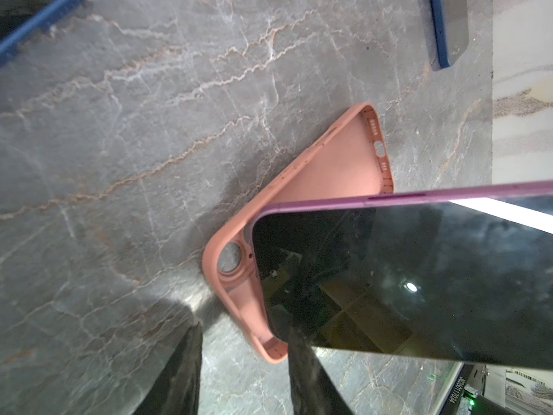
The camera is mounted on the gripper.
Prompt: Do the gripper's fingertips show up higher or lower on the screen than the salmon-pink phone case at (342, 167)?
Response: In the image, the gripper's fingertips appear lower than the salmon-pink phone case at (342, 167).

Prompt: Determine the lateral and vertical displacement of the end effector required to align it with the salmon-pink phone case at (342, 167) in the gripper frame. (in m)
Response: The gripper should go 0.065 m right and 0.040 m up.

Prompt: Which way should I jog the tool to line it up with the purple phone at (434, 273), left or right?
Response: I'm going with right.

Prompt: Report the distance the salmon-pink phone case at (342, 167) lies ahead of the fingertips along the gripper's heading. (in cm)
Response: Approximately 8.2 cm.

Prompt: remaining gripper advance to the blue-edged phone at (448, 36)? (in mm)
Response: The blue-edged phone at (448, 36) is 209 mm ahead.

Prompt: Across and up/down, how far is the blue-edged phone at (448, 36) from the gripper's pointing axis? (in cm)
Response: The alignment correction needed for the blue-edged phone at (448, 36) in the gripper's frame is 20.3 cm right and 12.4 cm up.

